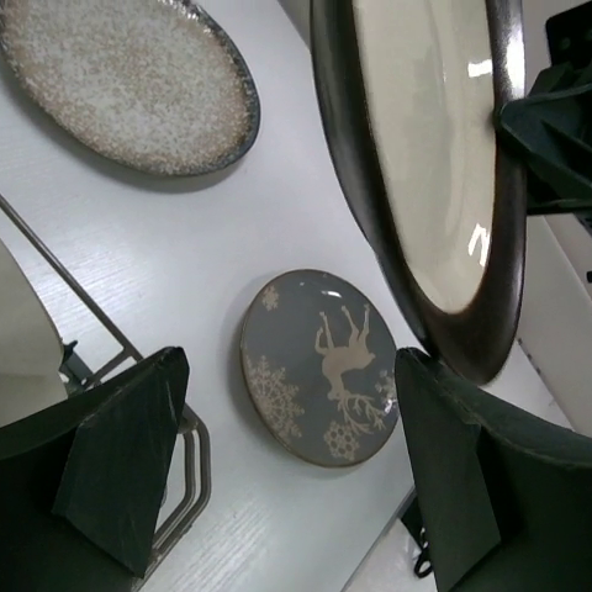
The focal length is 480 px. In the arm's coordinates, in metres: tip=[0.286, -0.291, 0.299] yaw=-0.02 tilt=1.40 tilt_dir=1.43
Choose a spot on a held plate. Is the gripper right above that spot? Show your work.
Held plate: at (433, 159)
Going straight down, the gripper lands at: (79, 467)
Gap right in the picture ~ 0.055 m
Gap up in the picture ~ 0.091 m
Picture right, in the arm's axes = (cos(yaw), sin(yaw)) = (cos(-0.02), sin(-0.02)) = (1.000, -0.020)
Picture up, in the arm's axes = (-sin(yaw), cos(yaw)) = (0.020, 1.000)
Move = gap right * picture right + gap up * picture up = 0.055 * (1.000, -0.020) + 0.091 * (0.020, 1.000) = (0.057, 0.090) m
Goal = tip + move = (0.286, -0.291) + (0.057, 0.090) = (0.343, -0.201) m
Distance to move = sqrt(0.057**2 + 0.090**2) = 0.107 m
Lined up (within 0.02 m)? 0.107 >= 0.02, so no
